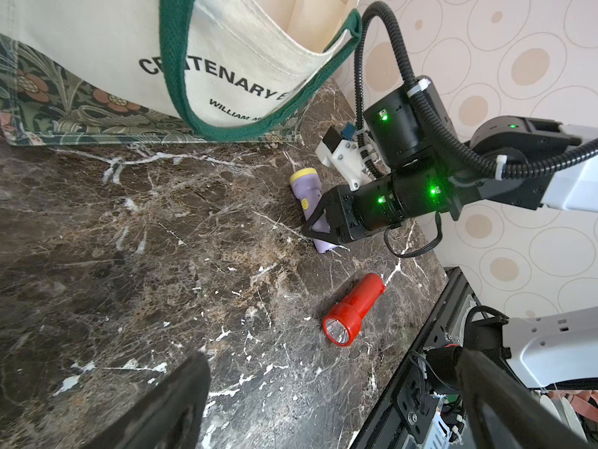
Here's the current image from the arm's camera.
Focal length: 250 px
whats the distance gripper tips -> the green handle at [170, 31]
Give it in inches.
7.6 inches.
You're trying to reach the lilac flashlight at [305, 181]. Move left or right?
Left.
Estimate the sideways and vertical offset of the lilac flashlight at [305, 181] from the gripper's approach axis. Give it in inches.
Left 1.7 inches / down 1.2 inches.
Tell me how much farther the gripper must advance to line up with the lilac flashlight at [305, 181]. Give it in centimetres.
30.7 centimetres.
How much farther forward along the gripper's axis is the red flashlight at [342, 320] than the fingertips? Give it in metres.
0.167 metres.
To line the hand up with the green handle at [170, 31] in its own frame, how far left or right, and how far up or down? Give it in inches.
Left 3.8 inches / up 4.6 inches.
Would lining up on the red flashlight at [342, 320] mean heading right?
Yes.
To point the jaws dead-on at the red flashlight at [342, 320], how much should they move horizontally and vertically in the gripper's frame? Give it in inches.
Right 0.5 inches / down 6.0 inches.
